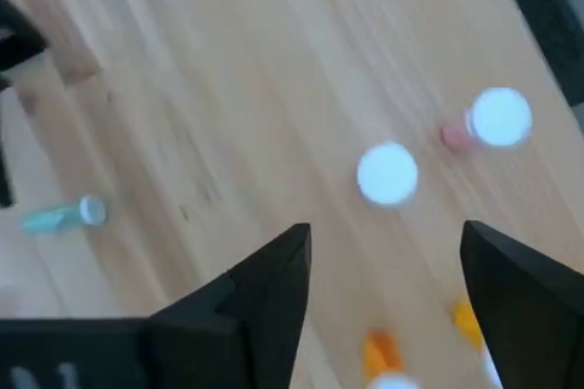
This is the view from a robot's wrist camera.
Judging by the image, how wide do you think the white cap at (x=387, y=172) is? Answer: roughly 0.026 m
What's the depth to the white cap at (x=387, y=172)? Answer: roughly 0.169 m
